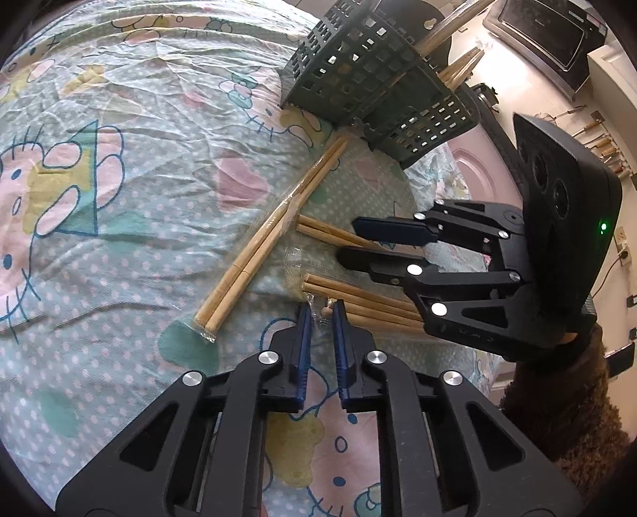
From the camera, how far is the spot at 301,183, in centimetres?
15.0 centimeters
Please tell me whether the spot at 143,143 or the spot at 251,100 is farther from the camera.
the spot at 251,100
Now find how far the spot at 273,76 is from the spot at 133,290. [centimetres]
20.7 centimeters
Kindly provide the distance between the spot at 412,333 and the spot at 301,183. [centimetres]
12.7 centimeters
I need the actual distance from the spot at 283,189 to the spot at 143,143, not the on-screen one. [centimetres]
8.6 centimeters
